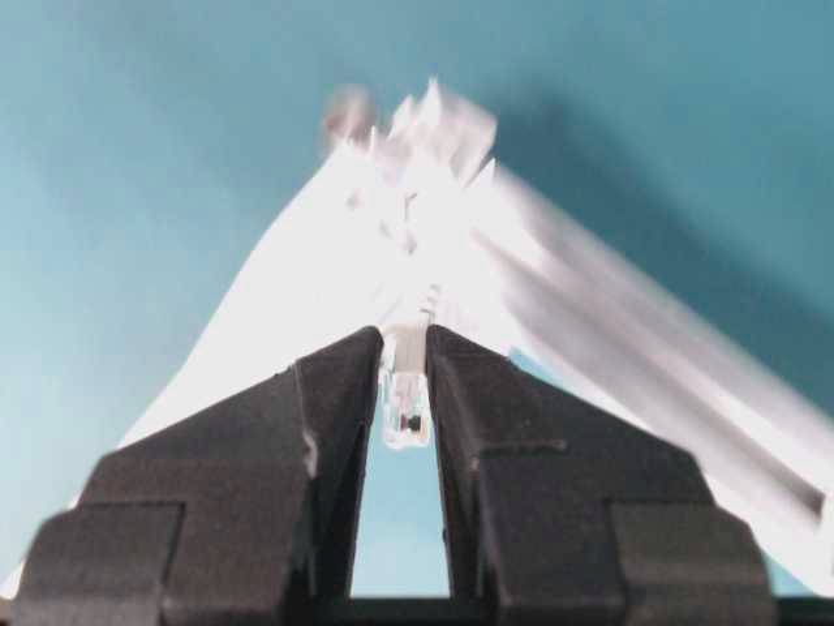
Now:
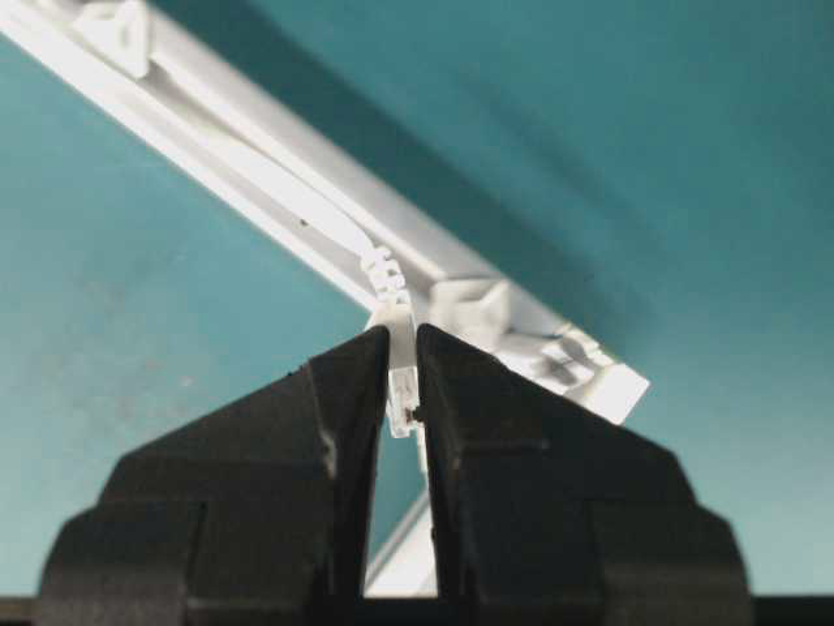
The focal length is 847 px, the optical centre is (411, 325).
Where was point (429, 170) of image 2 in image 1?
out of view
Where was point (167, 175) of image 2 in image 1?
out of view
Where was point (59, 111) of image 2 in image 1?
out of view
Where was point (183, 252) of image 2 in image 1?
out of view
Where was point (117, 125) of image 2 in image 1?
out of view
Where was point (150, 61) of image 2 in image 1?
out of view
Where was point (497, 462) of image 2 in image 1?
on the gripper
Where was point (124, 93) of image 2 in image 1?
out of view
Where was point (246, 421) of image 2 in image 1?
on the gripper
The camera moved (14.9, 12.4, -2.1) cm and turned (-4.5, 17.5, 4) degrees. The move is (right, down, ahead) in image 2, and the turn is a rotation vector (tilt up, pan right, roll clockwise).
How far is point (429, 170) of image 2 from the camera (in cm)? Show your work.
Same point in image 1: out of view, so can't triangulate
Depth: about 26.7 cm
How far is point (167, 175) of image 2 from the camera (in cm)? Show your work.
Same point in image 1: out of view, so can't triangulate
Depth: about 26.1 cm
